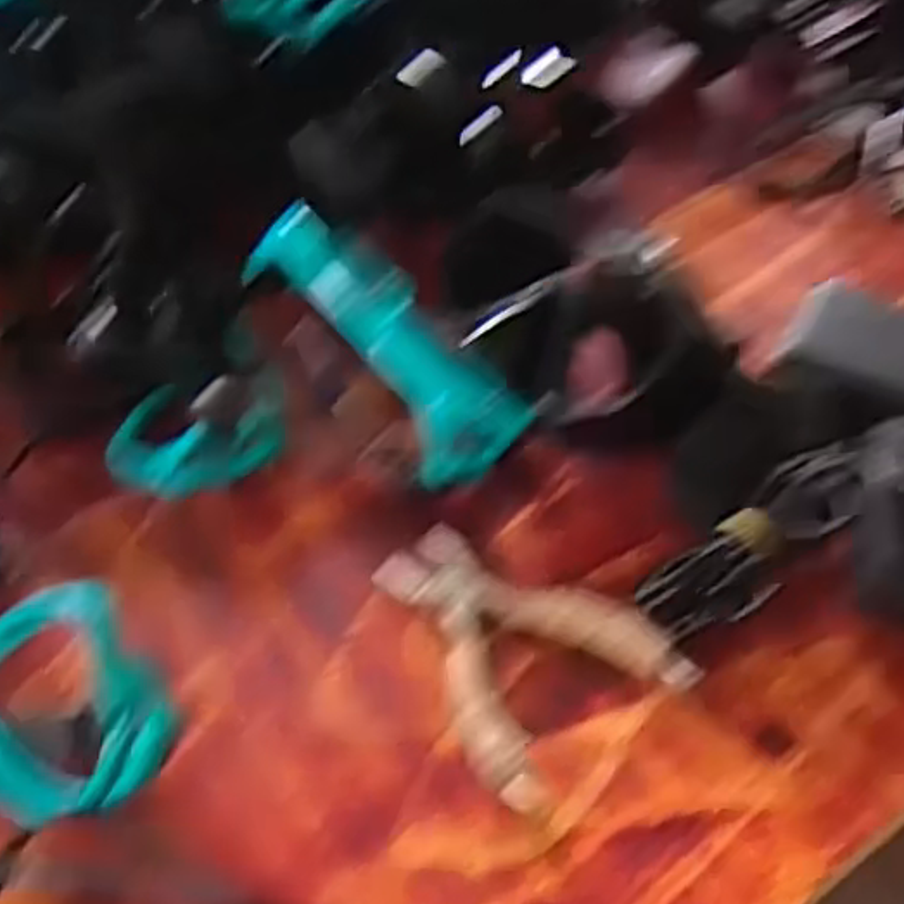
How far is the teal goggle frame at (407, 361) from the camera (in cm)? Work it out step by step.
Opposite edges: (268, 229), (495, 465)
Physical size ≈ 15.7 cm
Size in pixels = √((495 − 268)² + (465 − 229)²) = 327 px
Focal length ≈ 1110 px
Depth = focal length × physical size / size in pixels = 1110 × 15.7 / 327 = 53.3 cm
